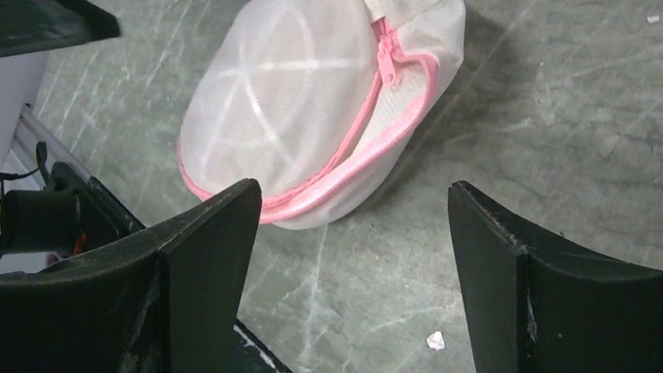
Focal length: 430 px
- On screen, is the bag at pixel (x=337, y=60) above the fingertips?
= yes
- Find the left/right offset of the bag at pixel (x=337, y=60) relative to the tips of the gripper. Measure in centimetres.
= left by 1.1
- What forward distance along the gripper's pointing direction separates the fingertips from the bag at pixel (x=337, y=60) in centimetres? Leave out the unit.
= 8.8
